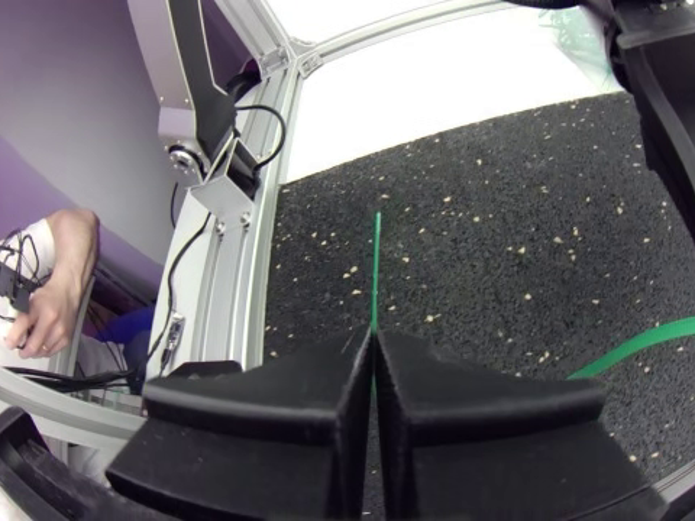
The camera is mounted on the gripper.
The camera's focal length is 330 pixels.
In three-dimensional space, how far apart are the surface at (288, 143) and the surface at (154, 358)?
35.7 cm
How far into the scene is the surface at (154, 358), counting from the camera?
37.3 cm
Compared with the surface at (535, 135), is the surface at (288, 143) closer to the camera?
nope
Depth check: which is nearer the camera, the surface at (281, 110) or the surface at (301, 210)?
the surface at (301, 210)
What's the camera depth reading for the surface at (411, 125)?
37.4 cm
